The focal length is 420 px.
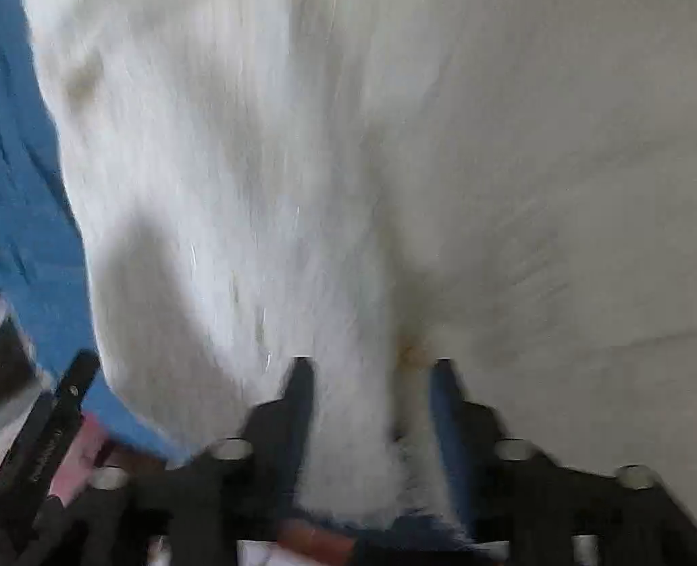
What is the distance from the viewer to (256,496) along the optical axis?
0.07m

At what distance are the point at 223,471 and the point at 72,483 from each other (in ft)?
7.40

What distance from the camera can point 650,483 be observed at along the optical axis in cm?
6.2

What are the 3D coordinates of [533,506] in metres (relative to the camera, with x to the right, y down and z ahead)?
(0.033, 0.042, 0.064)

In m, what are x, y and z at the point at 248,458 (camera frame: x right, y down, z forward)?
(-0.021, 0.037, 0.080)

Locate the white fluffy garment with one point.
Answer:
[442, 75]

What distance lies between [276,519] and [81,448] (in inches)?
88.25

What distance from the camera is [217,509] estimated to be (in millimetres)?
66

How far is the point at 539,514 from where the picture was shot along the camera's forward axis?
62 mm

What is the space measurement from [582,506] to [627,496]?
1.1 cm

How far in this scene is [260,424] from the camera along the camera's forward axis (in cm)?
9.4

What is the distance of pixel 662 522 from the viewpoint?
52 millimetres

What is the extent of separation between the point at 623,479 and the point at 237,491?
7.8 cm

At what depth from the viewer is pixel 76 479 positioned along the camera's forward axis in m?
1.59

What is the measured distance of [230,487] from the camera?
0.07 m
